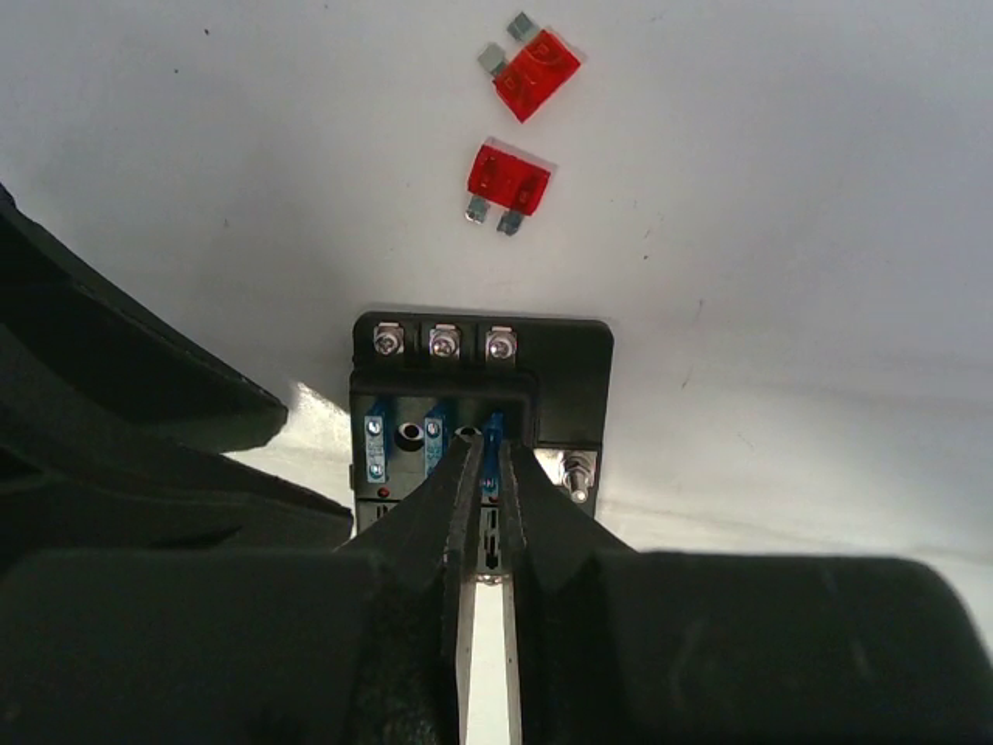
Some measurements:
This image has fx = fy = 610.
(1) Tell me the sideways offset of the small red fuse seen at column 543, row 65 relative to the end effector.
Solution: 1.6 centimetres to the right
(2) fingers to the blue fuse seen at column 494, row 426 how far
Solution: 0.8 centimetres
(3) From where this photo was taken, how far away is the small red fuse seen at column 543, row 65?
Solution: 14.3 centimetres
